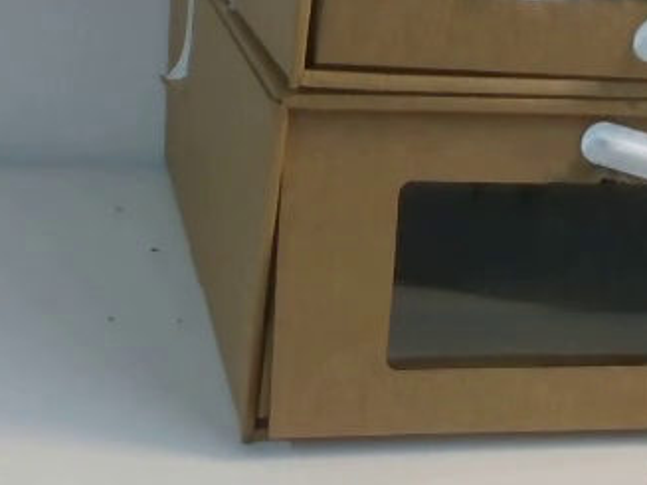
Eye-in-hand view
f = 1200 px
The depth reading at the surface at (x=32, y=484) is 394 mm.
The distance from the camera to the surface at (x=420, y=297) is 425 mm.
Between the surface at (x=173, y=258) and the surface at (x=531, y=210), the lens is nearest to the surface at (x=531, y=210).
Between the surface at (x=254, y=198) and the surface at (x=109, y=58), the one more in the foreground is the surface at (x=254, y=198).
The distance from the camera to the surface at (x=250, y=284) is 422 mm.
